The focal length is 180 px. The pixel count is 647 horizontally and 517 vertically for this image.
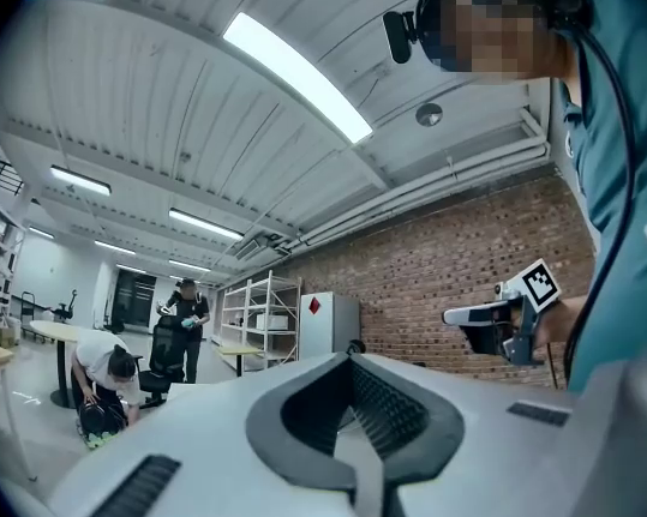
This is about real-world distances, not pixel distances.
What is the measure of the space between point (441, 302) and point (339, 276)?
4.753ft

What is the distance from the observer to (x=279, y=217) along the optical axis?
9.966 ft

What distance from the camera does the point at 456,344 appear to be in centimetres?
130.2

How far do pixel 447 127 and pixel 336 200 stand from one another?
1656 millimetres

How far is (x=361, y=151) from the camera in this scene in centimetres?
165.8

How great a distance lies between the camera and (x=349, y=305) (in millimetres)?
2018

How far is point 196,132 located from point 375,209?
215.0 centimetres

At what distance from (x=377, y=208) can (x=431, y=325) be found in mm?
1444

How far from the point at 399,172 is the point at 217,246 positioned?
4043mm

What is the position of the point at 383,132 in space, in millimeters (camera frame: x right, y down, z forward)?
(546, -1224, 1494)

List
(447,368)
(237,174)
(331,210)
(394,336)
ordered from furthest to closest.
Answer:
(331,210) → (237,174) → (394,336) → (447,368)

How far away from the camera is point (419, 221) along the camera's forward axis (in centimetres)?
190.9

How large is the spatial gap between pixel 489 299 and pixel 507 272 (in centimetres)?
29.2

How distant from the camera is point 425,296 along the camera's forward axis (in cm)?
165.6

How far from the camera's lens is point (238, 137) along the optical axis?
5.289 ft

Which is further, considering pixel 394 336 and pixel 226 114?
pixel 394 336

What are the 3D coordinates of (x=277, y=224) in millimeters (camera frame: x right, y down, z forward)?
(-781, -573, 3075)

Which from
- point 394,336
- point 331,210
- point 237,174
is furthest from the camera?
point 331,210

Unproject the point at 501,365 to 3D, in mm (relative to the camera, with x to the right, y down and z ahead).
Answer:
(1470, 904, 960)

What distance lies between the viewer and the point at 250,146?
1736 mm

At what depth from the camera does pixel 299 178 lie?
217.3 centimetres

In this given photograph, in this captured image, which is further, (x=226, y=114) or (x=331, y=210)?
(x=331, y=210)
